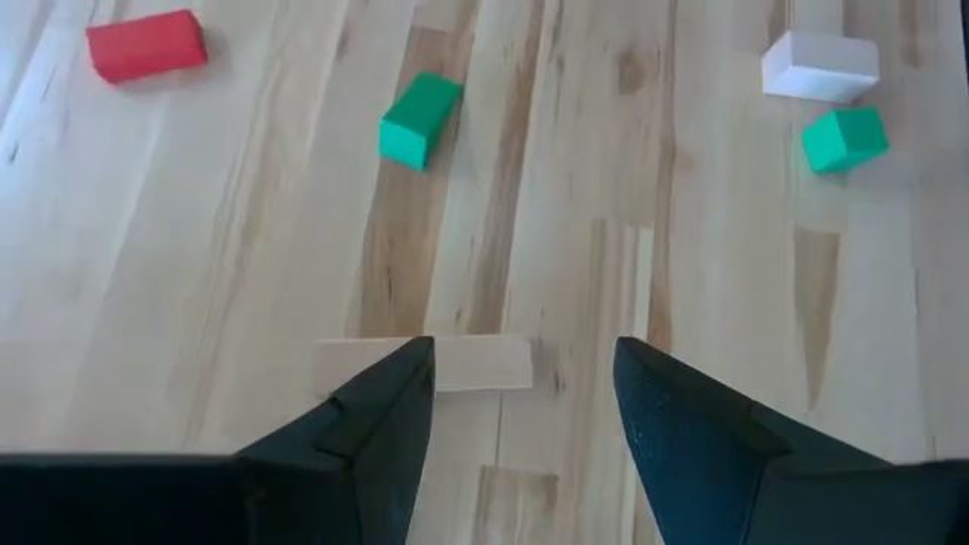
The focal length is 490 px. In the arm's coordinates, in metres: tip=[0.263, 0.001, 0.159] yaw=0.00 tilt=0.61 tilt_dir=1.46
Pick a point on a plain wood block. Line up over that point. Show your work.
Plain wood block: at (482, 364)
Going straight down, the gripper lands at: (485, 388)
Gap right in the image: about -0.002 m
Gap up in the image: about 0.013 m
Image right, in the arm's axes = (cos(yaw), sin(yaw)) = (cos(0.00), sin(0.00)) = (1.000, 0.000)
Image up, in the arm's axes = (-sin(yaw), cos(yaw)) = (0.000, 1.000)
Move = gap right * image right + gap up * image up = -0.002 * (1.000, 0.000) + 0.013 * (0.000, 1.000) = (-0.002, 0.013) m
Target = tip + move = (0.263, 0.001) + (-0.002, 0.013) = (0.261, 0.014) m
Distance to move = sqrt((-0.002)^2 + 0.013^2) = 0.013 m
Lined up to begin with (within 0.02 m)? 0.013 < 0.02, so yes
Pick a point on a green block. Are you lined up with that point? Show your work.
Green block: at (420, 118)
Going straight down, the gripper lands at: (485, 388)
Gap right in the image: about -0.041 m
Gap up in the image: about 0.157 m
Image right, in the arm's axes = (cos(yaw), sin(yaw)) = (cos(0.00), sin(0.00)) = (1.000, 0.000)
Image up, in the arm's axes = (-sin(yaw), cos(yaw)) = (0.000, 1.000)
Move = gap right * image right + gap up * image up = -0.041 * (1.000, 0.000) + 0.157 * (0.000, 1.000) = (-0.041, 0.157) m
Target = tip + move = (0.263, 0.001) + (-0.041, 0.157) = (0.222, 0.158) m
Distance to move = sqrt((-0.041)^2 + 0.157^2) = 0.162 m
Lined up (within 0.02 m)? 0.162 >= 0.02, so no
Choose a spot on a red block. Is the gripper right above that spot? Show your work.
Red block: at (144, 44)
Going straight down, the gripper lands at: (485, 388)
Gap right in the image: about -0.209 m
Gap up in the image: about 0.202 m
Image right, in the arm's axes = (cos(yaw), sin(yaw)) = (cos(0.00), sin(0.00)) = (1.000, 0.000)
Image up, in the arm's axes = (-sin(yaw), cos(yaw)) = (0.000, 1.000)
Move = gap right * image right + gap up * image up = -0.209 * (1.000, 0.000) + 0.202 * (0.000, 1.000) = (-0.209, 0.202) m
Target = tip + move = (0.263, 0.001) + (-0.209, 0.202) = (0.054, 0.203) m
Distance to move = sqrt((-0.209)^2 + 0.202^2) = 0.291 m
Lined up (within 0.02 m)? 0.291 >= 0.02, so no
